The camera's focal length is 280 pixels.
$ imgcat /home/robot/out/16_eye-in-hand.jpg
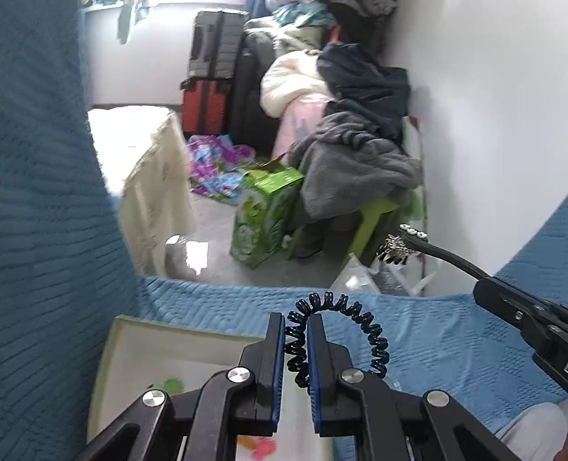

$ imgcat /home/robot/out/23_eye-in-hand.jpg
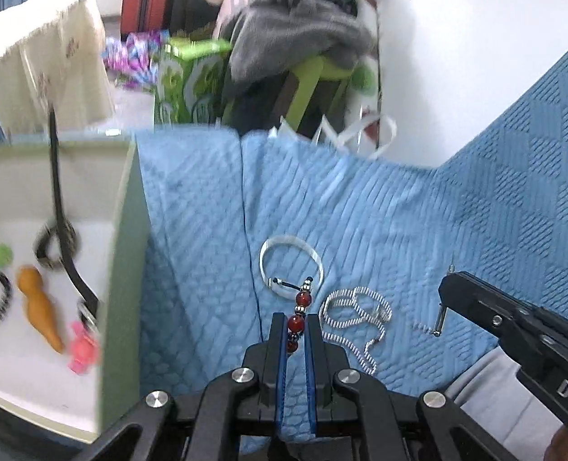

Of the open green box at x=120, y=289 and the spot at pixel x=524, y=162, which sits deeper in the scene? spot at pixel x=524, y=162
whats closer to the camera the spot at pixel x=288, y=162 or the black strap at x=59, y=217 black strap at x=59, y=217
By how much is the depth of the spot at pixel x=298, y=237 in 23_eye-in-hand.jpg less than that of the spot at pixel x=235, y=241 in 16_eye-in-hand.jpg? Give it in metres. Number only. 0.701
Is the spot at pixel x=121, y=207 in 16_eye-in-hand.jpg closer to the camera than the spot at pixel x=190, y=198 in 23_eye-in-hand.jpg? Nope.
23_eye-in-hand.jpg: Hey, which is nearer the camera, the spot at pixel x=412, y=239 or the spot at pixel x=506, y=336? spot at pixel x=506, y=336
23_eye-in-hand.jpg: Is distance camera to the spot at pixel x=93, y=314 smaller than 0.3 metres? Yep.
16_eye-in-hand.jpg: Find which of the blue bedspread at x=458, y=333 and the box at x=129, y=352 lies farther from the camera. blue bedspread
